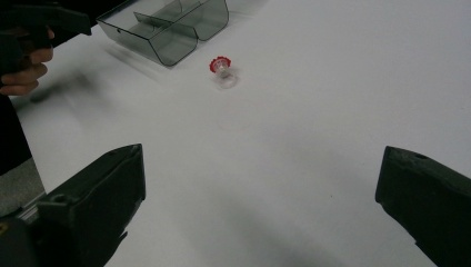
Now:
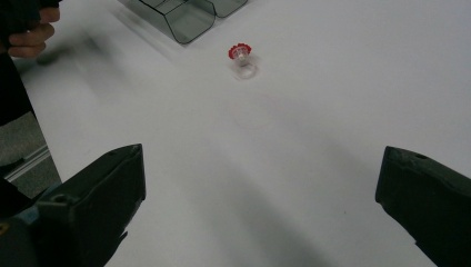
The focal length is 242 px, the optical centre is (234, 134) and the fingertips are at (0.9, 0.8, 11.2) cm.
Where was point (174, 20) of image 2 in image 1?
[160, 48]
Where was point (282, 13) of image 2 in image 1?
[259, 30]
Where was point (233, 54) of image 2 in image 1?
[214, 67]
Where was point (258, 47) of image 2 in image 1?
[238, 60]
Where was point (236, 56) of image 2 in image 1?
[216, 68]
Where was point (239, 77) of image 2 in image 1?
[221, 87]
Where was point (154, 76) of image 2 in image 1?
[142, 97]
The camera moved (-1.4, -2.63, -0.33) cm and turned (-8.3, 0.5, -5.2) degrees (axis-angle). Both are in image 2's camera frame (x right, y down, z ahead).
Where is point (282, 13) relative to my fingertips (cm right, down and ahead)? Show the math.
Match in image 1: (259, 30)
Lens distortion: small
Without the rotation = (259, 30) rotated by (8.3, -0.5, 5.2) degrees = (270, -12)
Disparity in y = -12 - 13 = -25 px
Pixels from centre = -12 - 134 = -146 px
Depth = (focal length * move down - pixels from centre * move ahead) / disparity = (242 * (-2.63) - (-146) * (-0.33)) / (-25) = (-636.46 - 48.18) / (-25) = -684.64 / (-25) = 27.4 cm
Right of the camera = (x - centre x) * depth / focal length = (282 - 234) * 27.4 / 242 = 5.4 cm
Down from the camera = (y - centre y) * depth / focal length = (13 - 134) * 27.4 / 242 = -13.7 cm
From the fingertips = (right, down, depth) - fingertips = (5.4, -13.7, 27.4) - (0.9, 0.8, 11.2) = (4.5, -14.5, 16.2) cm
Between the fingers? no
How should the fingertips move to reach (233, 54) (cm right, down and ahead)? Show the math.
Match in image 1: (214, 67)
Lens distortion: small
Without the rotation = (214, 67) rotated by (8.3, -0.5, 5.2) degrees = (219, 26)
Disparity in y = 26 - 54 = -28 px
Pixels from centre = 26 - 134 = -108 px
Depth = (focal length * move down - pixels from centre * move ahead) / disparity = (242 * (-2.63) - (-108) * (-0.33)) / (-28) = (-636.46 - 35.64) / (-28) = -672.1 / (-28) = 24.0 cm
Right of the camera = (x - centre x) * depth / focal length = (233 - 234) * 24.0 / 242 = -0.1 cm
Down from the camera = (y - centre y) * depth / focal length = (54 - 134) * 24.0 / 242 = -7.9 cm
From the fingertips = (right, down, depth) - fingertips = (-0.1, -7.9, 24.0) - (0.9, 0.8, 11.2) = (-1.0, -8.7, 12.8) cm
Between the fingers? no
